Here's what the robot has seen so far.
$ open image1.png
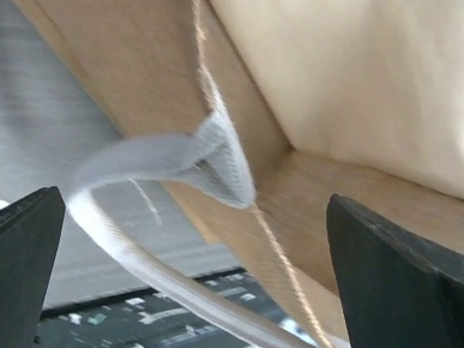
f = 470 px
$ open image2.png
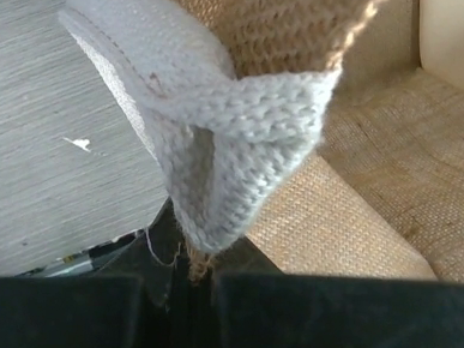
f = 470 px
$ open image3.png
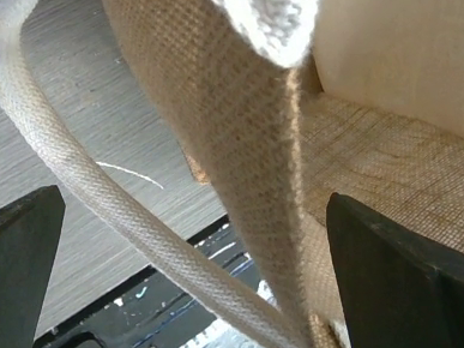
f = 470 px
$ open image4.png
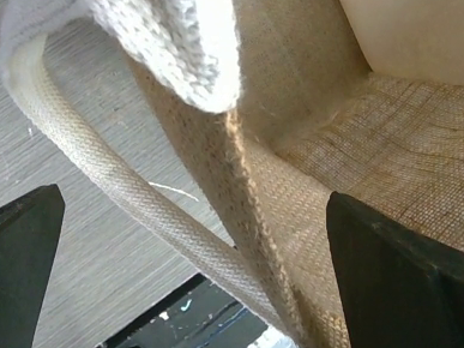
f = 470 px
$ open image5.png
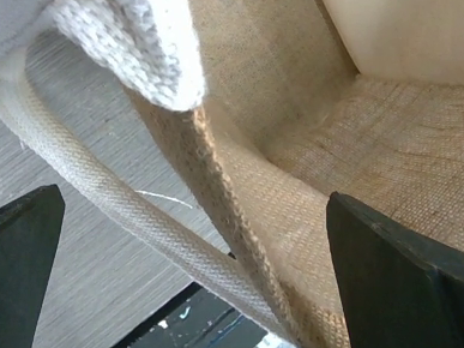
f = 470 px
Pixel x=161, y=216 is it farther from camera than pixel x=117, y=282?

no

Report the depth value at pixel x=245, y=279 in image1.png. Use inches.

The camera is 20.6 inches from pixel x=245, y=279 in image1.png.

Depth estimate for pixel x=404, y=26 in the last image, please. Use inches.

I'd estimate 12.6 inches.

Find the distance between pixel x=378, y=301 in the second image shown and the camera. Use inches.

Estimated at 1.4 inches.

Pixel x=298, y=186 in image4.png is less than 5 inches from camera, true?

no

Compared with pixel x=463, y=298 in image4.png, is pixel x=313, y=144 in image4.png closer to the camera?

no

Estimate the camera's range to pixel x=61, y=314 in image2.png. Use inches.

About 1.3 inches.

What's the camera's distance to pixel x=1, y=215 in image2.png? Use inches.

Pixel x=1, y=215 in image2.png sits about 14.2 inches away.

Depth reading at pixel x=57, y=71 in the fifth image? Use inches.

It's roughly 11.3 inches from the lens.

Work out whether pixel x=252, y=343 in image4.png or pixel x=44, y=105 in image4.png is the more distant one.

Probably pixel x=252, y=343 in image4.png.

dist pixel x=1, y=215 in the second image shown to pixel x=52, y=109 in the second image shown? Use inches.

The distance is about 4.0 inches.

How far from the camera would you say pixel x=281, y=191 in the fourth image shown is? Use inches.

Roughly 7.9 inches from the viewpoint.

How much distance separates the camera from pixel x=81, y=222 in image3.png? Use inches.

That's 13.7 inches.

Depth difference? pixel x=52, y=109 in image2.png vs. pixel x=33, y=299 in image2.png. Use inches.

Something like 11.4 inches.

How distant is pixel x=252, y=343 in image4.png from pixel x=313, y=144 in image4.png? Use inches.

Roughly 8.9 inches in a straight line.

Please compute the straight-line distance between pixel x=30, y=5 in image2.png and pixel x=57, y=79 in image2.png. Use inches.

They're about 2.1 inches apart.

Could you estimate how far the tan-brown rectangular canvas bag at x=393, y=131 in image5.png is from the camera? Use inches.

The tan-brown rectangular canvas bag at x=393, y=131 in image5.png sits about 12.8 inches away.

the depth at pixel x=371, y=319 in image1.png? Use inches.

4.5 inches or so.

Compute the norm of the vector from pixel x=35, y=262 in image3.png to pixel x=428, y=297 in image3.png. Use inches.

Around 3.7 inches.

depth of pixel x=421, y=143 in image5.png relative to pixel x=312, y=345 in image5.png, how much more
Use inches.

Just about 7.2 inches.

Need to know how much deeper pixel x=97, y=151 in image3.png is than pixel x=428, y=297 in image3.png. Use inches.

Pixel x=97, y=151 in image3.png is 9.5 inches farther back.

